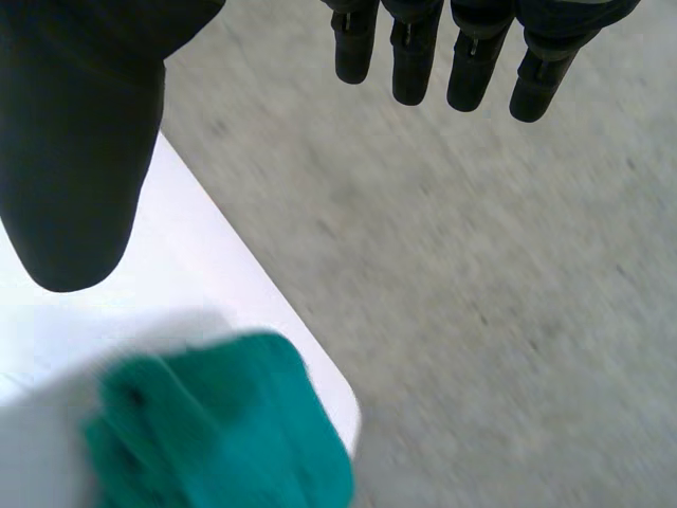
[request] Estimate the distance that separates the surface at (183, 114) and the surface at (587, 47).
[reply] roughly 533 mm
[request] Need the farther of the surface at (587, 47) and the surface at (374, 476) from the camera.
[reply] The surface at (374, 476) is further.
[request] Tell me the distance from the camera to the surface at (279, 311).
[reply] 557 mm from the camera.
